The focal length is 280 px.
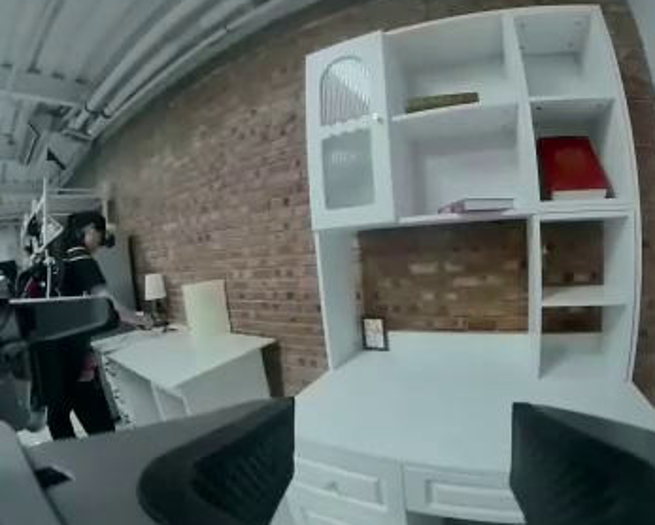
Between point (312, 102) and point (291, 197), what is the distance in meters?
0.548

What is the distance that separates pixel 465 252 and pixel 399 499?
85.6 cm

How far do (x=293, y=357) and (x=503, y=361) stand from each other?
1.070m

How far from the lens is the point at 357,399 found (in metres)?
0.803

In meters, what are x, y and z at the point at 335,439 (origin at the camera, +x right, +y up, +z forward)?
(0.002, -0.426, 0.636)

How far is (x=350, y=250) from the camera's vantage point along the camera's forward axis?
1.177m

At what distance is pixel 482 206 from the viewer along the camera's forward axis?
2.193 ft

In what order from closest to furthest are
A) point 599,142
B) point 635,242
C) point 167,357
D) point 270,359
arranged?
point 635,242 < point 599,142 < point 167,357 < point 270,359

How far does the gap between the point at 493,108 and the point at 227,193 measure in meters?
1.454

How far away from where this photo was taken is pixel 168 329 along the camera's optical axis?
6.482 feet

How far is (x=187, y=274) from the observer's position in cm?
196.5

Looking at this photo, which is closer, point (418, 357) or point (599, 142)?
point (599, 142)

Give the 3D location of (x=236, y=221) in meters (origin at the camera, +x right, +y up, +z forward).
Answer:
(-0.517, 0.227, 1.652)

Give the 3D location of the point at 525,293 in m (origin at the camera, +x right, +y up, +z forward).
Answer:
(0.736, -0.120, 0.898)

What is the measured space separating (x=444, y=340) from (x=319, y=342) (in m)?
0.651

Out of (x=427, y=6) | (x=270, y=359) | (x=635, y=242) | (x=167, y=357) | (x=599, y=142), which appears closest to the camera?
(x=635, y=242)

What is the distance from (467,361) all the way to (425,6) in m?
1.528

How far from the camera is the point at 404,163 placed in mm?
937

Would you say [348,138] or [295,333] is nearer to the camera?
[348,138]

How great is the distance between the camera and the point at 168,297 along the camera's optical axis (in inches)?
84.27

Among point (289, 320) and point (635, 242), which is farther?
point (289, 320)

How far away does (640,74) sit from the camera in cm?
55.4

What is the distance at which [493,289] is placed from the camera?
3.164ft
